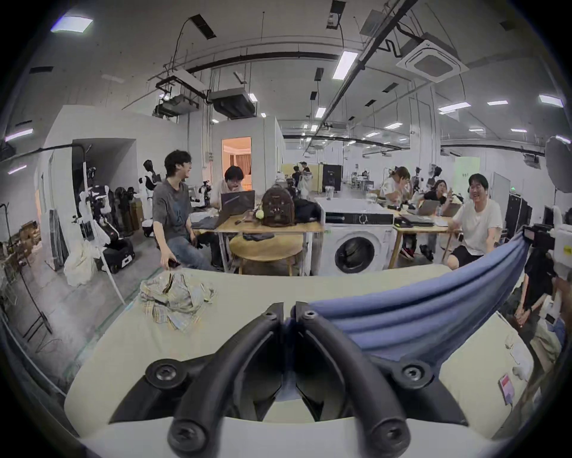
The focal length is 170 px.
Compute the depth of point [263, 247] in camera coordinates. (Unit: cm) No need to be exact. 158cm
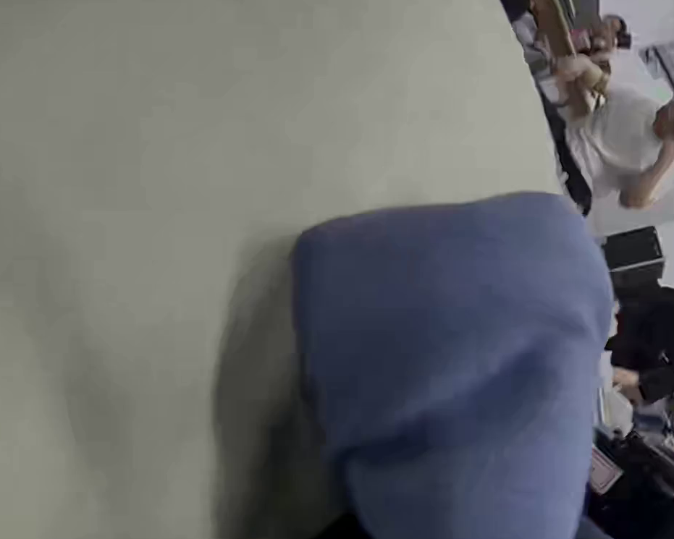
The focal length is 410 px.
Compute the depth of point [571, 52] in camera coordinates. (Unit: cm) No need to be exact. 127cm
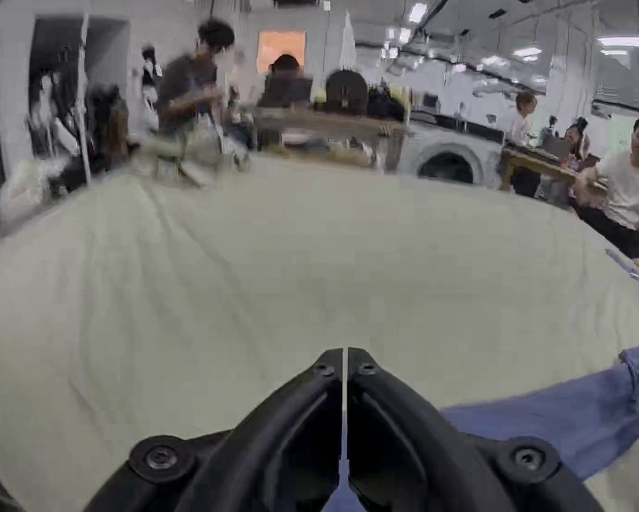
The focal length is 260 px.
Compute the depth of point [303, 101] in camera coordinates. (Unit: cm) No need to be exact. 139cm
